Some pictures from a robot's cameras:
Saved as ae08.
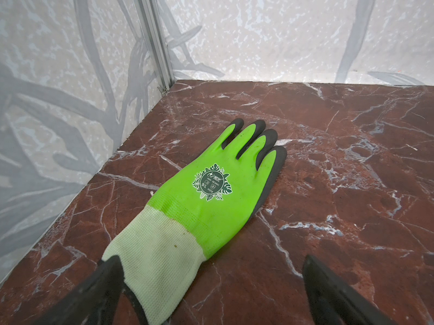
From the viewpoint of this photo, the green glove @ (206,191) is 20.2 cm away.
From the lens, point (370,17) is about 30.8 cm away.
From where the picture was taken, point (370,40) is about 32.8 cm away.
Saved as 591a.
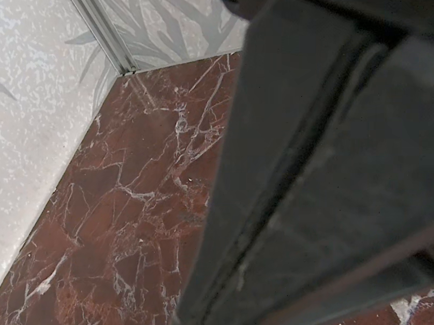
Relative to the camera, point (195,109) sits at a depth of 58.8 cm.
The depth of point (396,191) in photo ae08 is 19.6 cm.
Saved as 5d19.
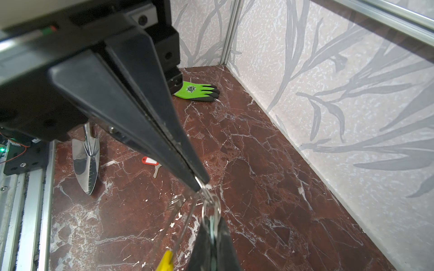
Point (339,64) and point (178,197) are 56.6 cm apart.
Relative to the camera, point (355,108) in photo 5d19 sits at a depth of 43.0 cm.
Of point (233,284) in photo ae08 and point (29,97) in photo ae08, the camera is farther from point (29,97) in photo ae08.
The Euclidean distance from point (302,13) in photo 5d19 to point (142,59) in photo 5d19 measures 62.4 cm.
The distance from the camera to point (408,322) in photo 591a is 30.7 cm.
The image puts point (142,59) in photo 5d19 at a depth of 7.4 cm.
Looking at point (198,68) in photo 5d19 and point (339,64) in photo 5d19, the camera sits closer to point (339,64) in photo 5d19.
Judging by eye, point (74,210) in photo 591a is 55.2 cm from the camera.
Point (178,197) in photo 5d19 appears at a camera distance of 38.3 cm.
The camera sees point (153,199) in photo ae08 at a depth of 19.3 cm.
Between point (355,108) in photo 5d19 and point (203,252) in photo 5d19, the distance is 56.1 cm.
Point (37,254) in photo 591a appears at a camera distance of 51.9 cm.
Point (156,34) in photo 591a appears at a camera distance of 75.6 cm.
